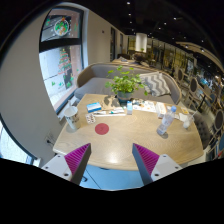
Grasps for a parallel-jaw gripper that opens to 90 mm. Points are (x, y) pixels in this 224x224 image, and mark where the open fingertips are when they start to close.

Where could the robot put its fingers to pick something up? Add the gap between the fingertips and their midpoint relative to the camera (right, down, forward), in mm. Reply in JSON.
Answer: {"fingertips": [[167, 108], [177, 114]], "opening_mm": 77, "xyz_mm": [340, 1, 412]}

